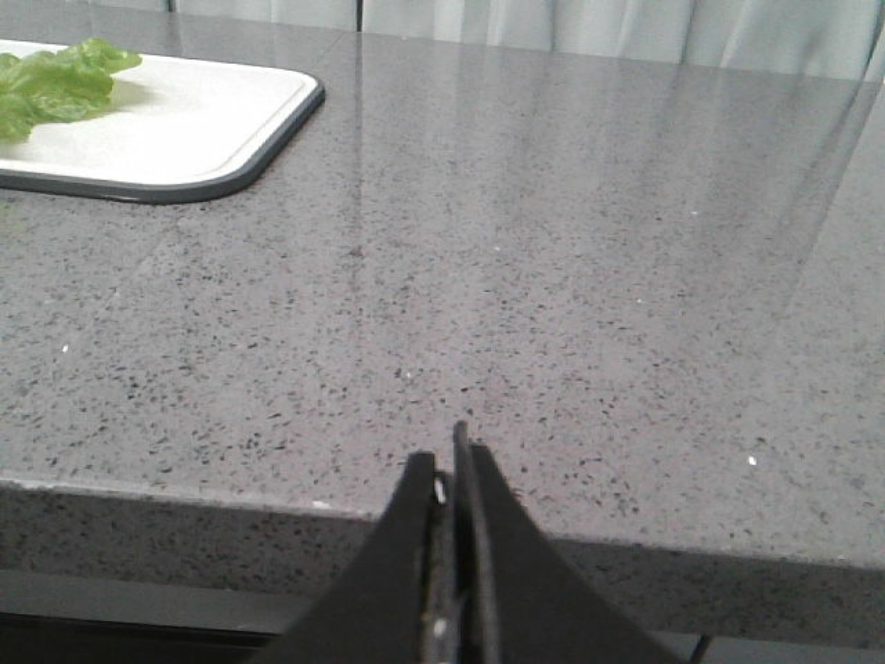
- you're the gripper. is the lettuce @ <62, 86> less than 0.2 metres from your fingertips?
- No.
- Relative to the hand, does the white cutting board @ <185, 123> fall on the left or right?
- Left.
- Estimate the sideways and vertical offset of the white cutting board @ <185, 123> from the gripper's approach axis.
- Left: 0.156 metres / up: 0.035 metres.
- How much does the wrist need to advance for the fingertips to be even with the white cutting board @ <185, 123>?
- ~0.324 metres.
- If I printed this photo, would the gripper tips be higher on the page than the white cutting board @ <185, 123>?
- No.
